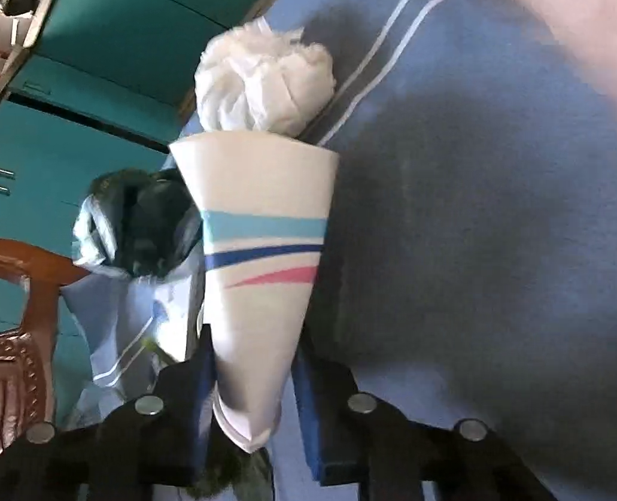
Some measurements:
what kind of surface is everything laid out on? it's a blue fabric surface with thin white stripes.
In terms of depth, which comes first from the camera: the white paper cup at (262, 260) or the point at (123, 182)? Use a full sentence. In the depth comparison of the white paper cup at (262, 260) and the point at (123, 182), the closer one is the white paper cup at (262, 260).
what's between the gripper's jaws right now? a flattened white paper cup with blue and pink stripes
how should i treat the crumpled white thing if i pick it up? pinch it lightly, since it looks soft and could tear or come apart.
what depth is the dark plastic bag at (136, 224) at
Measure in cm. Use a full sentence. The dark plastic bag at (136, 224) appears at a camera distance of 12.5 centimeters.
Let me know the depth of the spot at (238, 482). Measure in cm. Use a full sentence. From the lens, the spot at (238, 482) is about 14.5 centimeters away.
